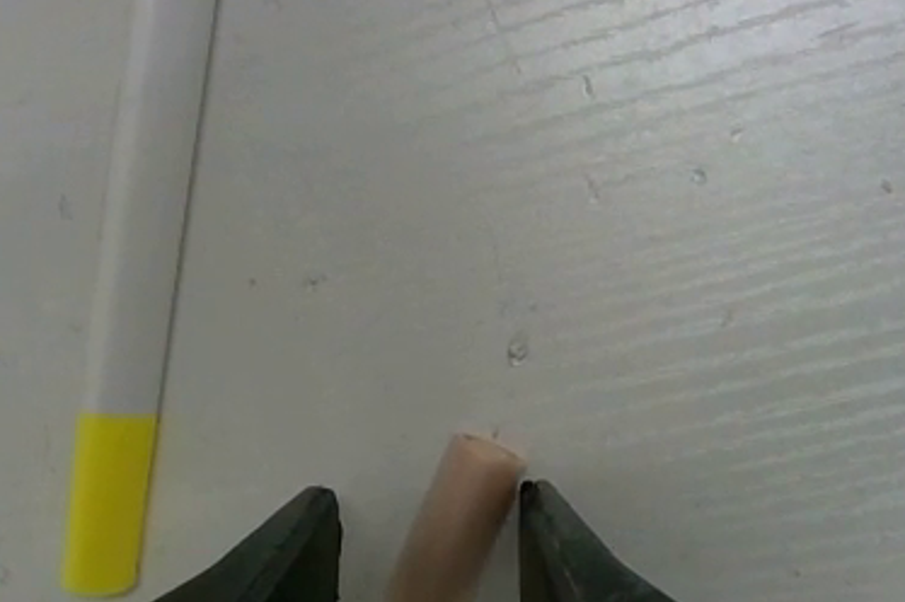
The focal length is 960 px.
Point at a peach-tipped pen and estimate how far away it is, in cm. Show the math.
Position in the image: (451, 533)
Opposite edges: (413, 519), (489, 553)
Apparent span = √((489 − 413)² + (553 − 519)²) = 83 px
True span ≈ 1.3 cm
Depth = focal length × true span ÷ apparent span = 960 × 1.3 ÷ 83 = 15.0 cm
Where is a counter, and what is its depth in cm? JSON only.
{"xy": [845, 158], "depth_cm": 14.0}
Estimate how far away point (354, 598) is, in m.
0.156
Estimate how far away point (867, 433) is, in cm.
14.3
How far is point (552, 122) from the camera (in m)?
0.145
